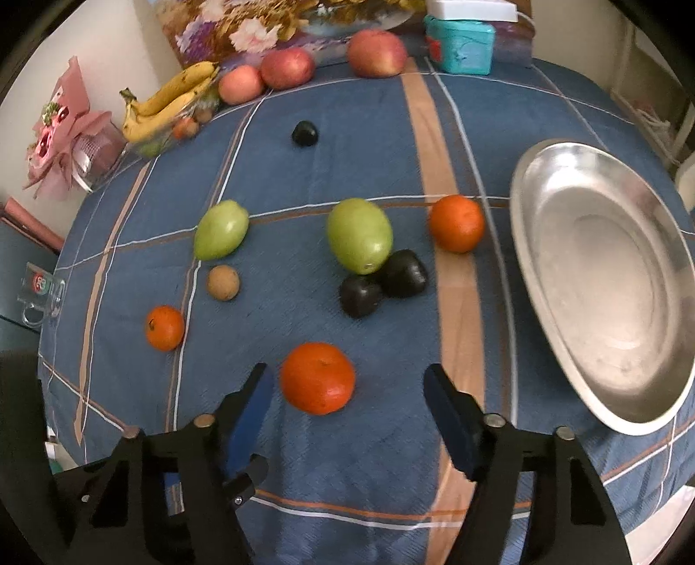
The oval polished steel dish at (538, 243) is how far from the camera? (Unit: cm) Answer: approximately 14.9 centimetres
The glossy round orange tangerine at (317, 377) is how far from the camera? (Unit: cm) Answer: approximately 12.8 centimetres
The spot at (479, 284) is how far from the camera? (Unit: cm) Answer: approximately 15.3 centimetres
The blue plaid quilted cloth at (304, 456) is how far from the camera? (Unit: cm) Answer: approximately 14.1 centimetres
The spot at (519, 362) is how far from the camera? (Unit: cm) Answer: approximately 13.2 centimetres
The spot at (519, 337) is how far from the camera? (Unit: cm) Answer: approximately 13.7 centimetres
